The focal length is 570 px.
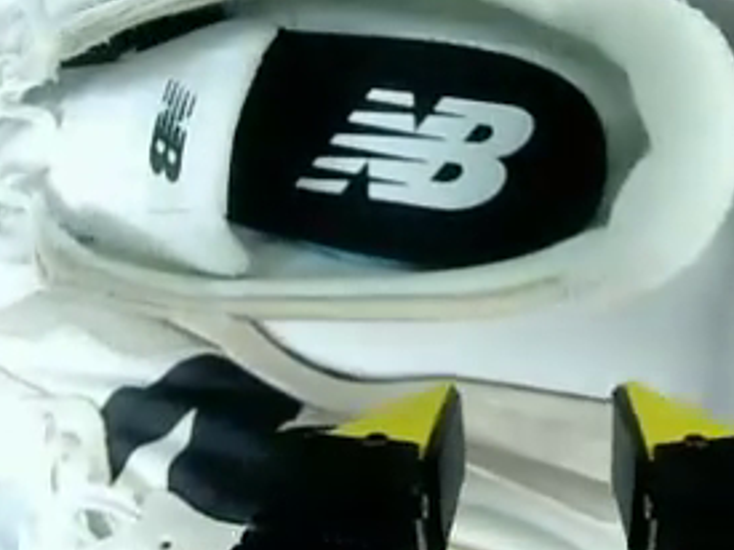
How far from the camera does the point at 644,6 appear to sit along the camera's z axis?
6.9 cm

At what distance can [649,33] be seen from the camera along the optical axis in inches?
2.69

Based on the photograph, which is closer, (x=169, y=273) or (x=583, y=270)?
(x=583, y=270)

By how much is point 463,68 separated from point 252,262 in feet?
0.234

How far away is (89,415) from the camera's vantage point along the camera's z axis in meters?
0.176

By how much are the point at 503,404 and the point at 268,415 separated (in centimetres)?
7.3

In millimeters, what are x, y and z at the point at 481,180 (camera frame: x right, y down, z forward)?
(28, -23, 135)

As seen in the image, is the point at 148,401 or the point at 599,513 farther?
the point at 148,401

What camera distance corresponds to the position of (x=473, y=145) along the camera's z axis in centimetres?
13.5

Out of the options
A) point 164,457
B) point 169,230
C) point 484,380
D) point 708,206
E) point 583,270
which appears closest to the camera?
point 708,206

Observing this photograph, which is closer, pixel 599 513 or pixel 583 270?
pixel 583 270

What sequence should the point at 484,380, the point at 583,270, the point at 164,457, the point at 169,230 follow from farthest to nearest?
the point at 484,380, the point at 164,457, the point at 169,230, the point at 583,270

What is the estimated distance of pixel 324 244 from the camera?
145 mm

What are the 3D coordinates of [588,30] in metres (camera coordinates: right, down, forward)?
(0.035, -0.040, 0.080)

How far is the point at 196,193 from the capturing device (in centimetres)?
10.9

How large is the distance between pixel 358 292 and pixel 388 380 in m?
0.084

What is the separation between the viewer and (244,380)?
181 mm

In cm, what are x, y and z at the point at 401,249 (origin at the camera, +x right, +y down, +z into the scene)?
(0.9, -0.6, 13.9)

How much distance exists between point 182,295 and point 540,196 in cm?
8.7

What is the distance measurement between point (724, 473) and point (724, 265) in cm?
11.1

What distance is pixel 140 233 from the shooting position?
120 millimetres

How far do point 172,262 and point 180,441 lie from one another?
0.065m

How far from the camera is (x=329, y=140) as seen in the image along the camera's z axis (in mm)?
147
